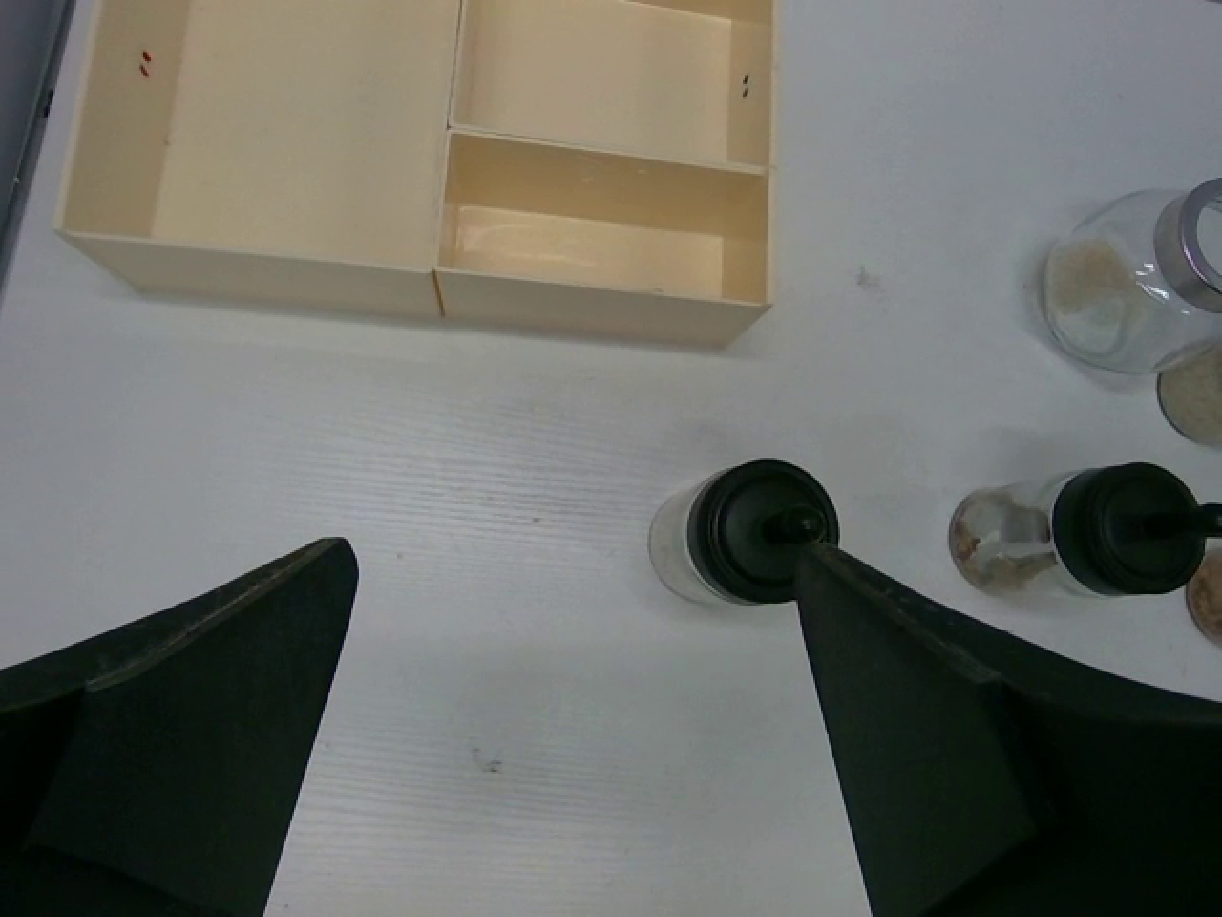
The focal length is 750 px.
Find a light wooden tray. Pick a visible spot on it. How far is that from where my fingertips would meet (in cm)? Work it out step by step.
Where the fingertips would meet: pixel (575, 555), depth ~ 14.9 cm
Light wooden tray: pixel (527, 163), depth ~ 39.0 cm
Ahead = object depth - fingertip depth = 39.0 - 14.9 = 24.1 cm
Right of the fingertips ~ -3.4 cm
Down from the fingertips ~ -17.8 cm
Straight-line distance = sqrt(ahead**2 + right**2 + down**2) = sqrt(24.1**2 + (-3.4)**2 + (-17.8)**2) = 30.2 cm
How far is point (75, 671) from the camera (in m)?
0.083
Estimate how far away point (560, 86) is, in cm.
44.7
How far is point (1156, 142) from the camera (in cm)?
50.4
